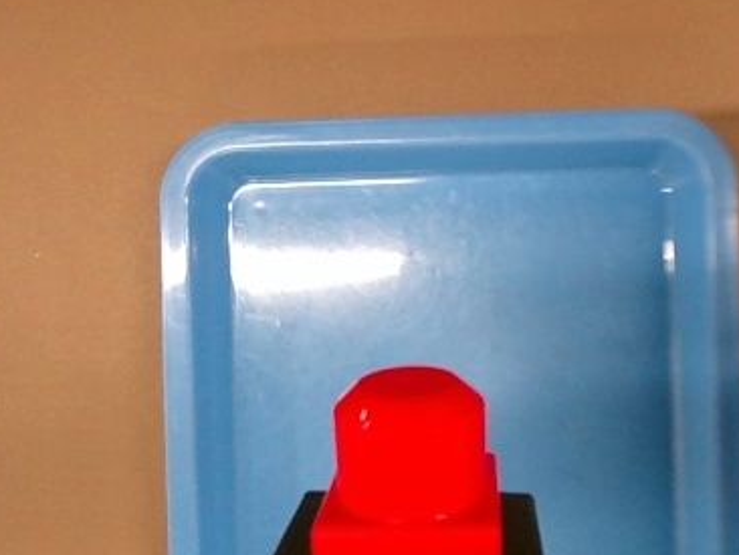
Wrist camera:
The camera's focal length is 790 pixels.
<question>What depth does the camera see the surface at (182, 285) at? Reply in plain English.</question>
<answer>The scene depth at the surface at (182, 285) is 15 inches.</answer>
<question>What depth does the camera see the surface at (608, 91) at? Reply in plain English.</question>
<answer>The scene depth at the surface at (608, 91) is 15 inches.</answer>
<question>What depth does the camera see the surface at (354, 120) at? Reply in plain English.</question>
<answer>The scene depth at the surface at (354, 120) is 14 inches.</answer>
